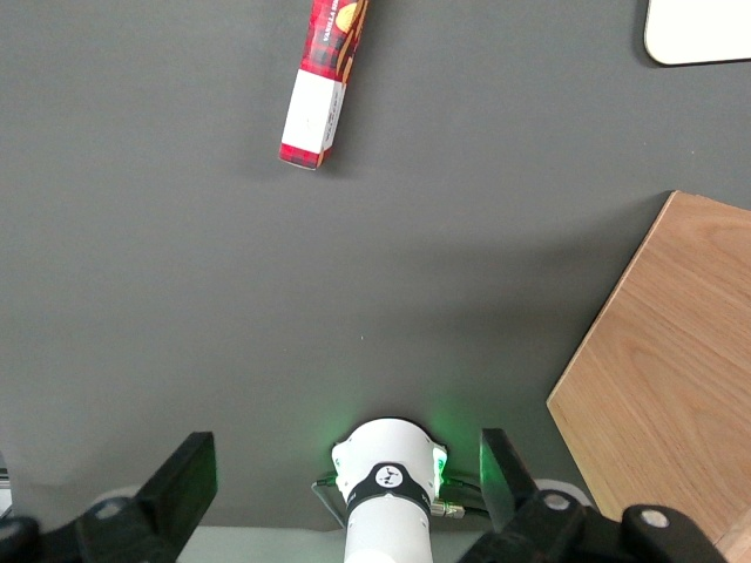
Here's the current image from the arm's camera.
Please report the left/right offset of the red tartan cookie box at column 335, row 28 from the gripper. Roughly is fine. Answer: 0.03 m left.
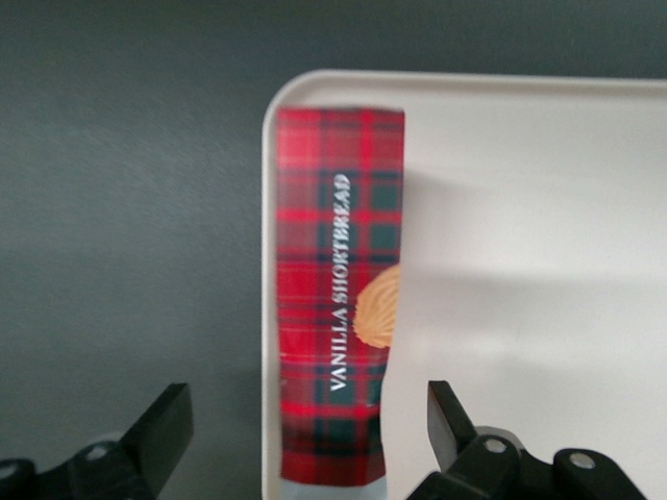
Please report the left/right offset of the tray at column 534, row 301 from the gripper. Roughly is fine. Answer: 0.13 m right.
